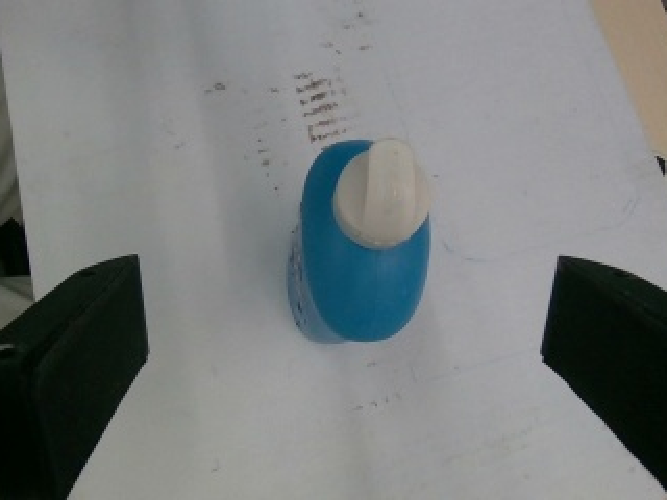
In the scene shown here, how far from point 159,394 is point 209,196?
14.7 cm

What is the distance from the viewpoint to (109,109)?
0.341 meters

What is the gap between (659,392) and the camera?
74 mm

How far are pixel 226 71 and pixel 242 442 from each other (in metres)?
0.283

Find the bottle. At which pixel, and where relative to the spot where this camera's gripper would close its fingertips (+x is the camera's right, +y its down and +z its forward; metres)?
(365, 244), offset (0.010, -0.008, 0.050)

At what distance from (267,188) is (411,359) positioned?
0.545ft

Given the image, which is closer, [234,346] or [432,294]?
[234,346]

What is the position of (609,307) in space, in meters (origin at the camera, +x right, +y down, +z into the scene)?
(0.049, 0.010, 0.084)

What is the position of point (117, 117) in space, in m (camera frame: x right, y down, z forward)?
(-0.169, -0.103, 0.341)

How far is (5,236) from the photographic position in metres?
0.551

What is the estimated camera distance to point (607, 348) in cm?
8.5

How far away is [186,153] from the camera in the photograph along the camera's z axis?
0.342 metres

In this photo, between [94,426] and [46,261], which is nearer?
[94,426]

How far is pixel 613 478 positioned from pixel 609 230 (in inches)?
7.25

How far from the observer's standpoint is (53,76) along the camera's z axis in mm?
340

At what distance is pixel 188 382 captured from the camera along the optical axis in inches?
12.22

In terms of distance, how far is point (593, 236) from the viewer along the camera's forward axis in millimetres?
373

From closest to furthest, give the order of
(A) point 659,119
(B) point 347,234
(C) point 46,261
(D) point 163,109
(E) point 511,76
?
(B) point 347,234 → (C) point 46,261 → (D) point 163,109 → (E) point 511,76 → (A) point 659,119
